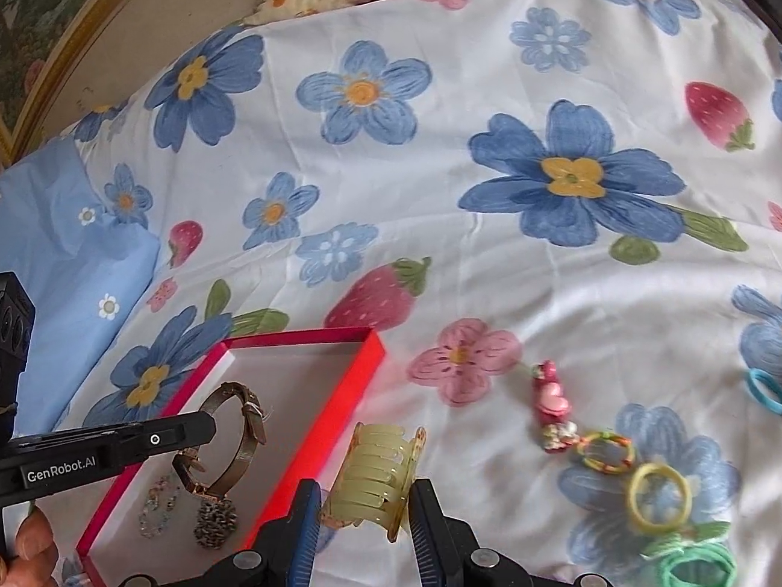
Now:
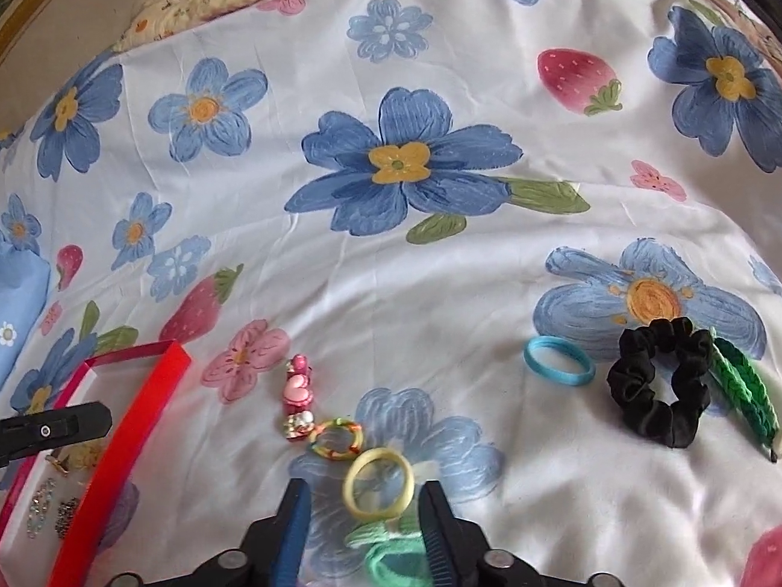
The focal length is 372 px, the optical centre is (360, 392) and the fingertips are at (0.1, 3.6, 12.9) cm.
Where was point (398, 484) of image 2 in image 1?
[669, 498]
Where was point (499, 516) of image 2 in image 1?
[739, 525]
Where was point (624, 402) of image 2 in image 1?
out of view
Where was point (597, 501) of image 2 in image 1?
out of view
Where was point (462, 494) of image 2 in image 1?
[715, 506]
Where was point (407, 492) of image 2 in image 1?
[687, 505]
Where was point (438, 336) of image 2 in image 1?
[675, 358]
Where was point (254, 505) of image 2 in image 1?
[520, 519]
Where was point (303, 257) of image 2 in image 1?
[505, 259]
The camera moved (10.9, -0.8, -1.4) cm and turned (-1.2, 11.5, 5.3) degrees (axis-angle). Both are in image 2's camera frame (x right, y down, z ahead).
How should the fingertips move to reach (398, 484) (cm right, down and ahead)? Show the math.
Same point in image 1: (669, 498)
Lens distortion: too large to triangulate
Depth ≈ 17.4 cm
Right of the camera = (x − centre x) × depth / focal length = (398 − 360) × 17.4 / 372 = 1.8 cm
Down from the camera = (y − centre y) × depth / focal length = (484 − 392) × 17.4 / 372 = 4.3 cm
From the fingertips = (right, down, depth) − fingertips = (1.8, 4.3, 17.4) − (0.1, 3.6, 12.9) = (1.7, 0.7, 4.5) cm
Between the fingers? no
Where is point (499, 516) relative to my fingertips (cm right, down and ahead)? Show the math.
Same point in image 1: (739, 525)
Lens distortion: too large to triangulate
Depth ≈ 15.0 cm
Right of the camera ≈ 6.2 cm
Down from the camera ≈ 5.5 cm
From the fingertips = (right, down, depth) − fingertips = (6.2, 5.5, 15.0) − (0.1, 3.6, 12.9) = (6.1, 1.9, 2.1) cm
Between the fingers? no
